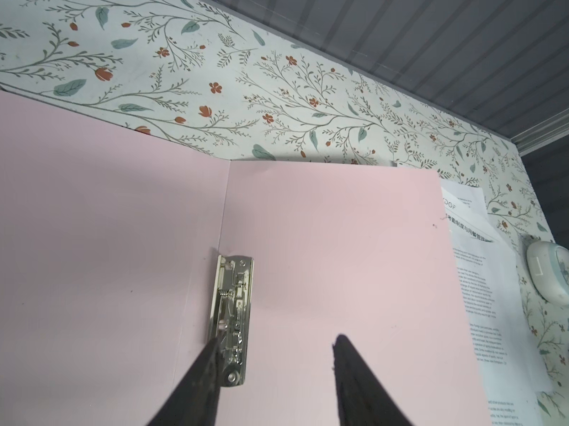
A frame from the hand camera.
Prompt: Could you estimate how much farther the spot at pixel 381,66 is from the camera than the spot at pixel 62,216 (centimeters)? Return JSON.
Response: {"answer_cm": 29.1}

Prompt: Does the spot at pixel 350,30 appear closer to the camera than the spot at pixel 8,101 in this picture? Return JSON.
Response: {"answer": false}

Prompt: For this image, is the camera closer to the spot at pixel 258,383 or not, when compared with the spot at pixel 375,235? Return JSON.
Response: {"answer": true}

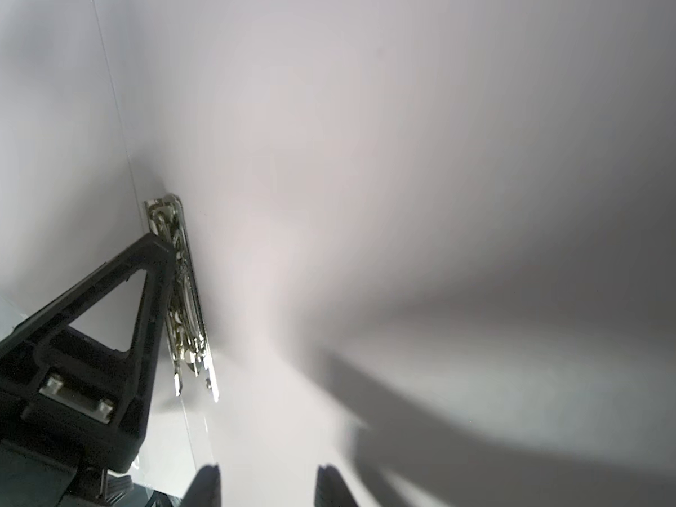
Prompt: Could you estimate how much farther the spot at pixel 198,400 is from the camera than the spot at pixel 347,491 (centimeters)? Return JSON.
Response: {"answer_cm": 12.0}

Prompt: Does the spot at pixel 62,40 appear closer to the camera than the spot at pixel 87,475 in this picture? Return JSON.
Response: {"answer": false}

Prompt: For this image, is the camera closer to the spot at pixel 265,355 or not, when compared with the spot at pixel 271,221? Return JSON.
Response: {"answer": false}

